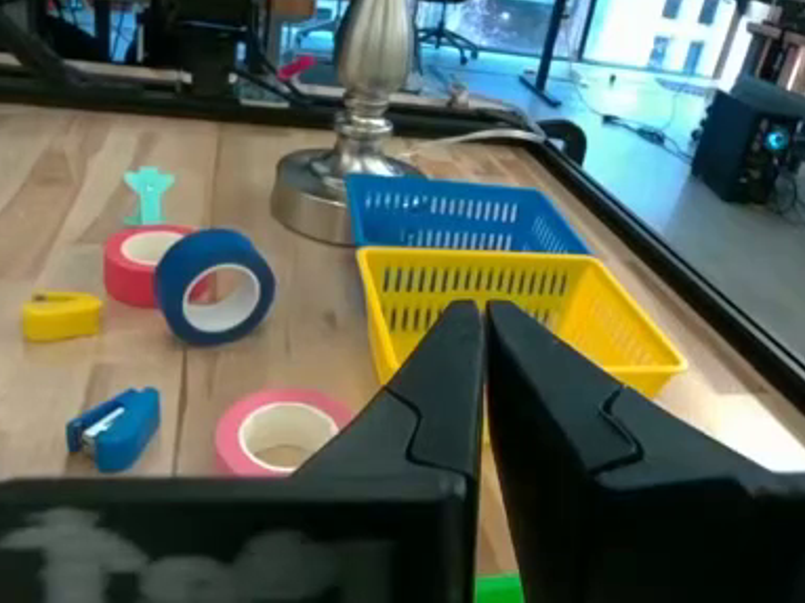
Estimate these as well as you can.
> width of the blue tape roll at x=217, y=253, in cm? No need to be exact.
~6 centimetres.
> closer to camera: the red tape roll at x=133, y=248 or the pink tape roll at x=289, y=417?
The pink tape roll.
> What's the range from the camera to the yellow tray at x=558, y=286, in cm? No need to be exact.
~43 centimetres.
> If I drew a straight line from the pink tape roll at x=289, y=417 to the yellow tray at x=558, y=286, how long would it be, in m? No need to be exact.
~0.19 metres.
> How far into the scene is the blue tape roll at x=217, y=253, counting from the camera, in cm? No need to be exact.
~36 centimetres.
